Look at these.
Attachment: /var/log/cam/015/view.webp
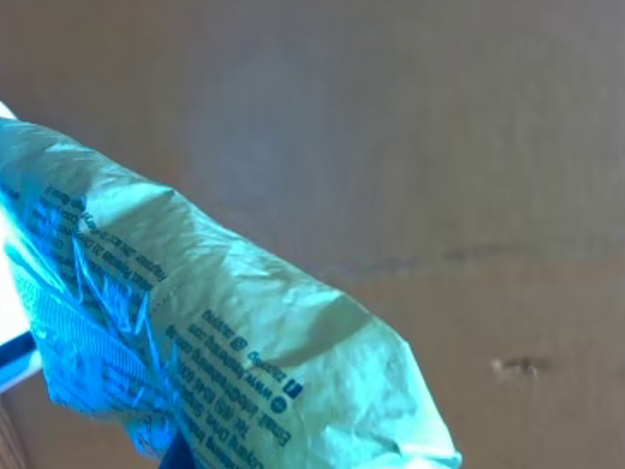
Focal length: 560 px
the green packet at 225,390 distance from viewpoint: 0.067 m.
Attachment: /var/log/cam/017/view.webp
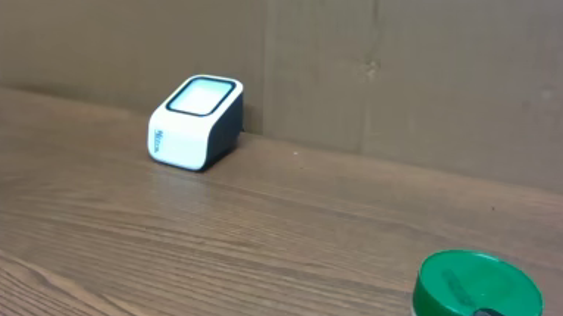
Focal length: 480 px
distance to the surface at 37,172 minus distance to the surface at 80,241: 0.128 m.
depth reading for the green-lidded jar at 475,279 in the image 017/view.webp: 0.289 m.
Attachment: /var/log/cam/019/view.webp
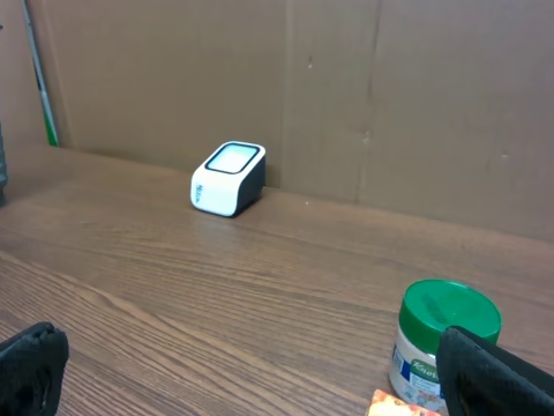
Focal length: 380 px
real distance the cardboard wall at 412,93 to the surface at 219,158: 0.313 m.
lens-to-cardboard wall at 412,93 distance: 0.551 m.
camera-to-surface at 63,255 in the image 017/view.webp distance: 0.421 m.
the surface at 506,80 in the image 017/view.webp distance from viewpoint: 0.555 m.
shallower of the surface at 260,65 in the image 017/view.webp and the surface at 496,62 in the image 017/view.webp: The surface at 496,62 in the image 017/view.webp.
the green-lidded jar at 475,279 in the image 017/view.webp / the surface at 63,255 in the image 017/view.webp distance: 0.339 m.
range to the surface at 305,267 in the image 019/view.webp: 0.470 m.
